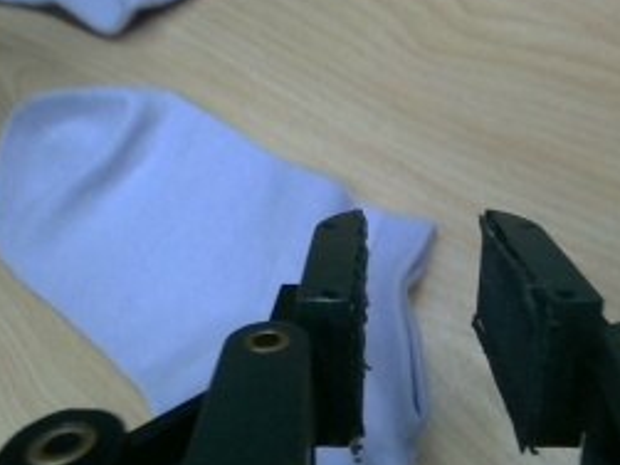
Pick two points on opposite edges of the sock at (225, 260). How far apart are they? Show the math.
Actual span ≈ 8.6 cm
Edges: (151, 408), (277, 159)
Span in pixels = √((277 − 151)² + (408 − 159)²) = 279 px
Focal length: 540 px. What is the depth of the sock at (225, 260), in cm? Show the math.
Depth = focal length × actual span / span in pixels = 540 × 8.6 / 279 = 16.6 cm
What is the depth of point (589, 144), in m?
0.17
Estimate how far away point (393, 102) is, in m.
0.19
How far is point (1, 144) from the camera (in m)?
0.20
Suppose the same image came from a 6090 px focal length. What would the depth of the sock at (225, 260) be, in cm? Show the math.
Depth = focal length × actual span / span in pixels = 6090 × 8.6 / 279 = 187.7 cm
